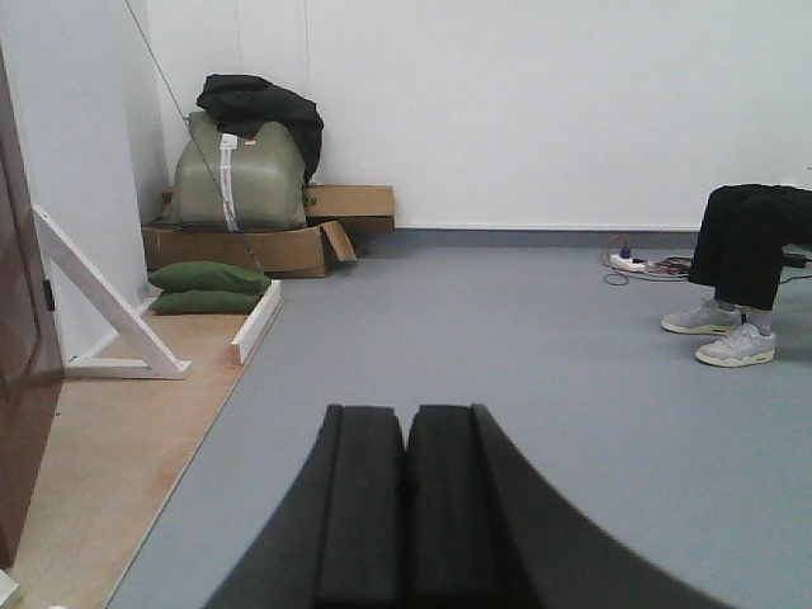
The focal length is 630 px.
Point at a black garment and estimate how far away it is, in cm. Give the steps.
Pixel: (241, 102)
Edges: (205, 80), (320, 148)
Size in pixels = √((320 − 205)² + (148 − 80)²) = 134 px
Actual size ≈ 62.2 cm
Distance = focal length × actual size / size in pixels = 630 × 62.2 / 134 = 292.4 cm
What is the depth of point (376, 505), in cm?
9.5
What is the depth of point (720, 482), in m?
1.564
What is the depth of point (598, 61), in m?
3.146
